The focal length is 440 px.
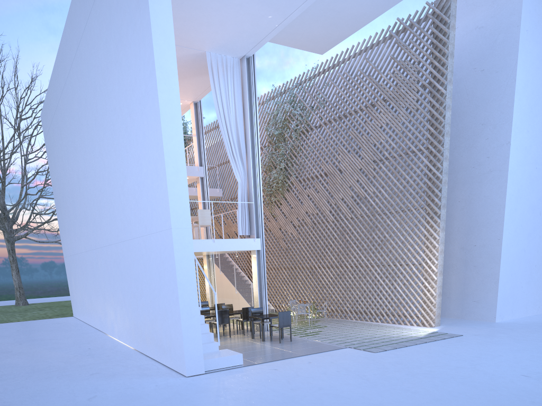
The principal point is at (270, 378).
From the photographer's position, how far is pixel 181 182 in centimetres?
387

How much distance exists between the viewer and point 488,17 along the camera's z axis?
19.5 feet

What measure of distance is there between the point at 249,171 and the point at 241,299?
10.7 feet

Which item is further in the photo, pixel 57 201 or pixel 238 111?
pixel 57 201

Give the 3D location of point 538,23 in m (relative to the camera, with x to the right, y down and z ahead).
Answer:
(3.56, -4.72, 5.80)

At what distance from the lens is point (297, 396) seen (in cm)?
351

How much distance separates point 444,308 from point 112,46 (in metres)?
5.83

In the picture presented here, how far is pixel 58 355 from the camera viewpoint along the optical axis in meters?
5.73

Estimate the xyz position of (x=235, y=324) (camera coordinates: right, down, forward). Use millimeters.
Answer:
(-632, -939, 7702)

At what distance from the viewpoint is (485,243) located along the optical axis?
654 cm

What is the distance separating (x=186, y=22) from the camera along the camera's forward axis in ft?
16.3

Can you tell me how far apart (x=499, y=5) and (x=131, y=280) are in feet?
20.0

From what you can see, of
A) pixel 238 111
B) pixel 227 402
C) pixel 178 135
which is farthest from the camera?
pixel 238 111

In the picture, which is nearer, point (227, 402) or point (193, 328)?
point (227, 402)

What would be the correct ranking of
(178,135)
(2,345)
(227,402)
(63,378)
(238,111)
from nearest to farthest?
1. (227,402)
2. (178,135)
3. (63,378)
4. (238,111)
5. (2,345)

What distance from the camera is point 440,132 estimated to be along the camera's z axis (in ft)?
19.2

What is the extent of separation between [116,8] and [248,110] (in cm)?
220

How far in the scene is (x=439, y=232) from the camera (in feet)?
20.1

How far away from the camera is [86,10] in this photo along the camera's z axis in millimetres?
5005

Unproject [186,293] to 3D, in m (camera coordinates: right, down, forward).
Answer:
(-0.79, -0.79, 4.09)

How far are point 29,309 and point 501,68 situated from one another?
514 inches

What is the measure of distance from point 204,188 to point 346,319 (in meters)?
3.44

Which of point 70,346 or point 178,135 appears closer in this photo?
point 178,135
